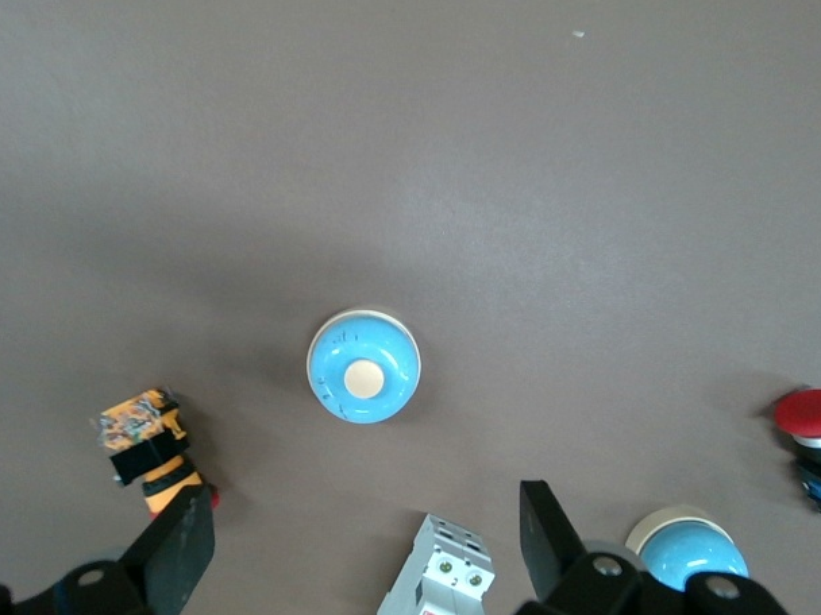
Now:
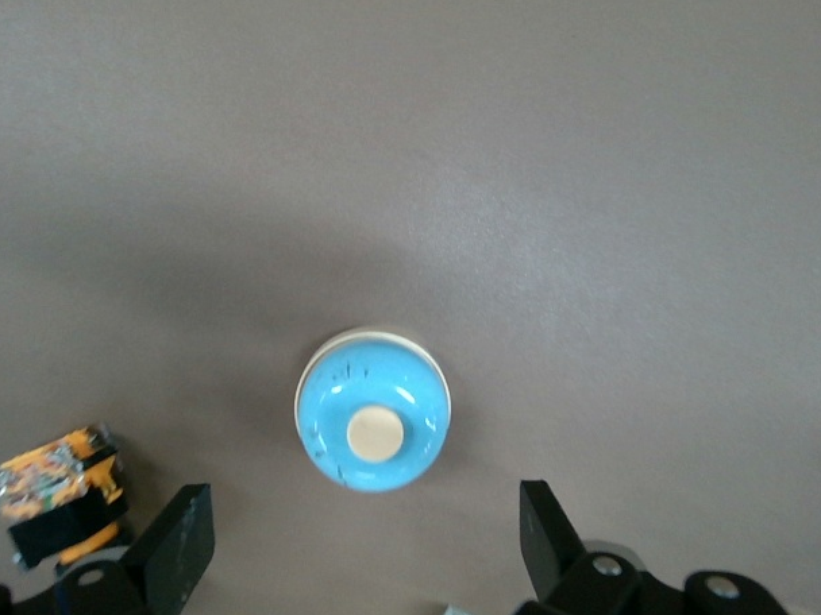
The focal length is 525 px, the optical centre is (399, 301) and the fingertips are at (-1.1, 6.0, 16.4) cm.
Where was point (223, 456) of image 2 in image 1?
[256, 407]
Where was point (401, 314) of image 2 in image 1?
[382, 297]
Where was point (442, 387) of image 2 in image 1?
[413, 348]
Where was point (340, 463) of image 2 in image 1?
[341, 402]
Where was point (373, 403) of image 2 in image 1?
[361, 358]
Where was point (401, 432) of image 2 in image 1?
[382, 378]
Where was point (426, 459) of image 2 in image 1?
[402, 399]
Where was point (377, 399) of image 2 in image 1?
[364, 356]
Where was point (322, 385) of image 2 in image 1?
[325, 347]
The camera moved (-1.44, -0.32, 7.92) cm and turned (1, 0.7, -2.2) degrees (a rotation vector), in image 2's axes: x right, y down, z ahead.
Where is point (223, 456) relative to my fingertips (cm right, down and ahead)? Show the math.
Match in image 1: (256, 407)
Lens distortion: small
With the camera's turn undone = (256, 407) rotated by (-1, -0.7, 2.2) degrees = (244, 411)
Disparity in y = 411 - 456 = -45 px
Pixels from centre = 411 - 301 = 110 px
Depth = (focal length · move down - pixels from centre · move ahead) / disparity = (525 · (-0.32) - 110 · 7.92) / (-45) = (-168 - 871.2) / (-45) = -1039.2 / (-45) = 23.1 cm
Right of the camera = (x - centre x) · depth / focal length = (223 - 399) · 23.1 / 525 = -7.7 cm
Down from the camera = (y - centre y) · depth / focal length = (456 - 301) · 23.1 / 525 = 6.8 cm
From the fingertips = (right, down, depth) - fingertips = (-7.7, 6.8, 23.1) - (-1.1, 6.0, 16.4) = (-6.6, 0.8, 6.7) cm
Would the fingertips close on that exact spot? no
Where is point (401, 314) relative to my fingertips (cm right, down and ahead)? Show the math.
Match in image 1: (382, 297)
Lens distortion: small
With the camera's turn undone = (382, 297) rotated by (-1, -0.7, 2.2) degrees = (376, 305)
Disparity in x = 376 - 401 = -25 px
Pixels from centre = 376 - 399 = -23 px
Depth = (focal length · move right - pixels from centre · move ahead) / disparity = (525 · (-1.44) - (-23) · 7.92) / (-25) = (-756 - (-182.16)) / (-25) = -573.84 / (-25) = 23.0 cm
Right of the camera = (x - centre x) · depth / focal length = (401 - 399) · 23.0 / 525 = 0.1 cm
Down from the camera = (y - centre y) · depth / focal length = (314 - 301) · 23.0 / 525 = 0.6 cm
From the fingertips = (right, down, depth) - fingertips = (0.1, 0.6, 23.0) - (-1.1, 6.0, 16.4) = (1.2, -5.4, 6.6) cm
Would the fingertips close on that exact spot? no
